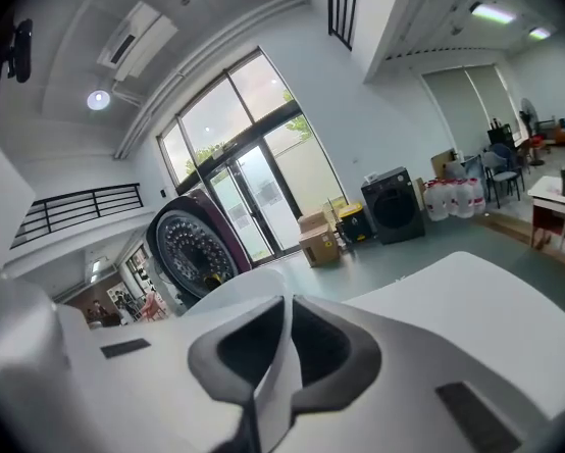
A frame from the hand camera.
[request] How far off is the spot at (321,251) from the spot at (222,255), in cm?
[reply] 205.7
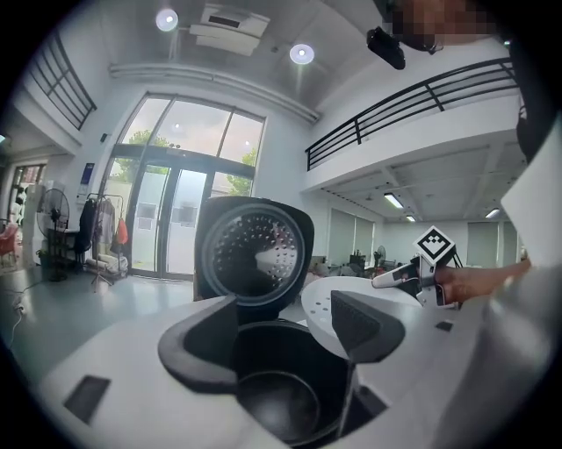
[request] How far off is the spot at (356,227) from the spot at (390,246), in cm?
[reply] 202.1
